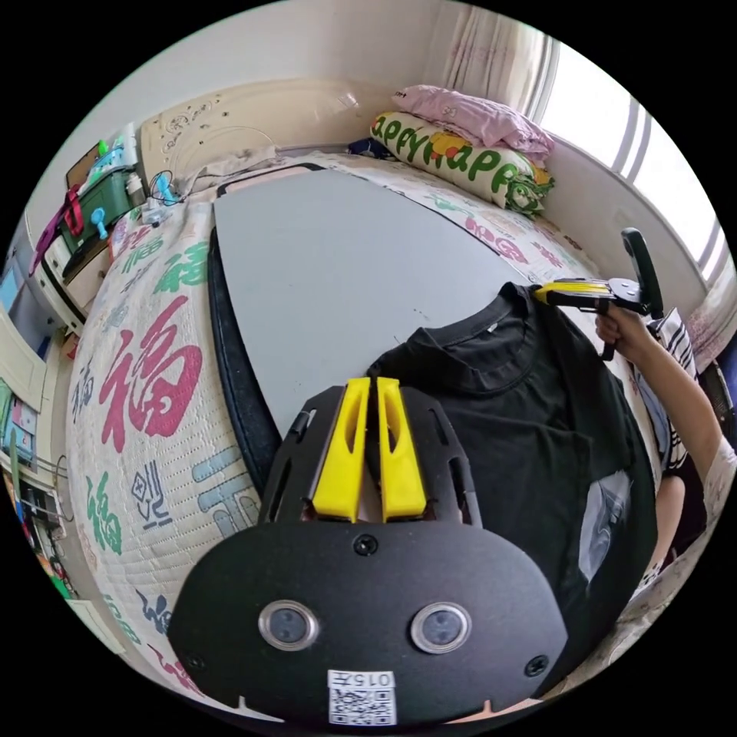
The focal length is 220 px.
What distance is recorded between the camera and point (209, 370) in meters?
0.246

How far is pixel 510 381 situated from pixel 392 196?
2.218 ft

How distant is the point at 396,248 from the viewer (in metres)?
0.382

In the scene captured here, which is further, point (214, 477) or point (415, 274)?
point (415, 274)

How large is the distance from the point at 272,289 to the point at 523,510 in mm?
454

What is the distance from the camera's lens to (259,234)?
0.381 m

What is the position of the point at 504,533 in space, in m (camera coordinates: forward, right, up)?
(0.172, 0.146, -0.170)

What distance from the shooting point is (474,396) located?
243 millimetres

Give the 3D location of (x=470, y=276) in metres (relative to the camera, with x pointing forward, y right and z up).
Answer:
(0.366, 0.190, 0.194)

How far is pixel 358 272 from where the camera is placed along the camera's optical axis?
1.083 ft

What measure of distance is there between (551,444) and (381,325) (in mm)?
286

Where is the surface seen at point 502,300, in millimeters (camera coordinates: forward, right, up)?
(335, 237, 139)

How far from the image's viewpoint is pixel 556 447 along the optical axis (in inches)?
8.67

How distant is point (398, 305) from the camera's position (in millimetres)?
302

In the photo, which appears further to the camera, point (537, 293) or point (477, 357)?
point (537, 293)

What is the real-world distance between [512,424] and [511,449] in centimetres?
3.2

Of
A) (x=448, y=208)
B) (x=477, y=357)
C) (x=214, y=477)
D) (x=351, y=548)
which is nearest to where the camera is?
(x=351, y=548)

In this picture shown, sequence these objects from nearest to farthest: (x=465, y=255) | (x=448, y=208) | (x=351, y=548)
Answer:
1. (x=351, y=548)
2. (x=465, y=255)
3. (x=448, y=208)

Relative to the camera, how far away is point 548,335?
0.309 m

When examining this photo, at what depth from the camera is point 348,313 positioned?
286 mm

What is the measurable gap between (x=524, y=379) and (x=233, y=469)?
0.390 metres

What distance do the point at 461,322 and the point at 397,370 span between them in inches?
5.34

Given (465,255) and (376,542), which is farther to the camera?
(465,255)
